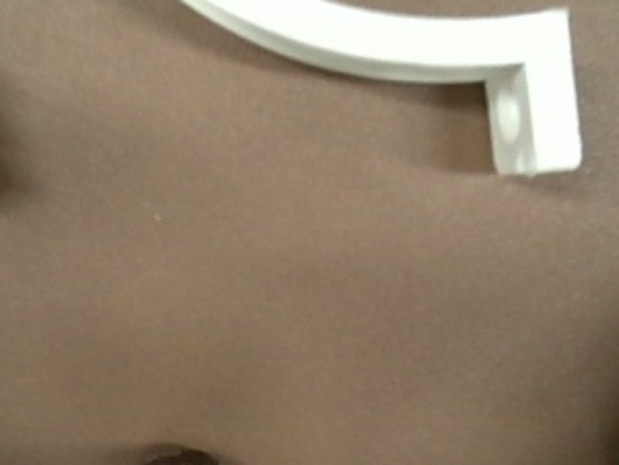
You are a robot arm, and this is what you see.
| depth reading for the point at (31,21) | 5.9in. |
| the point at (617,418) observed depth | 6.5in. |
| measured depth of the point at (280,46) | 5.7in. |
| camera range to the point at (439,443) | 6.4in. |
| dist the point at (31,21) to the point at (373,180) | 2.8in. |
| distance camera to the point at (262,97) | 6.0in. |
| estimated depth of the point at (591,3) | 6.1in. |
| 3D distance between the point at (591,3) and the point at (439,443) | 3.4in. |
